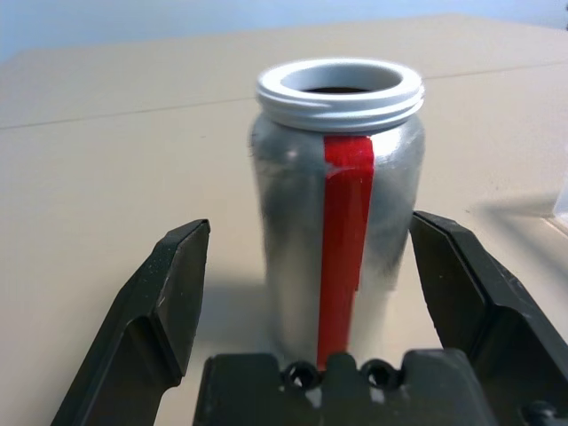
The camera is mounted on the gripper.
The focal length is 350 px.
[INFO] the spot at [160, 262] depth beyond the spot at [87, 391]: 0.03m
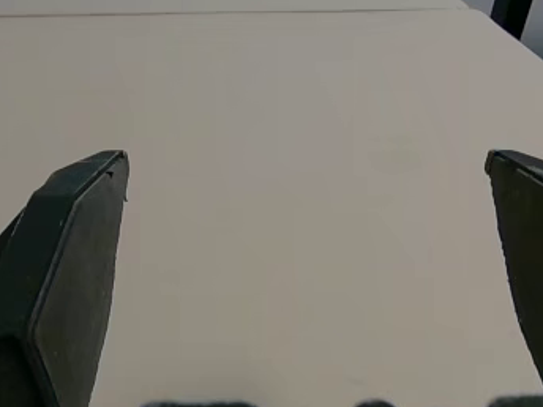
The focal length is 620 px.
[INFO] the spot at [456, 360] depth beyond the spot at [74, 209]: 0.13m
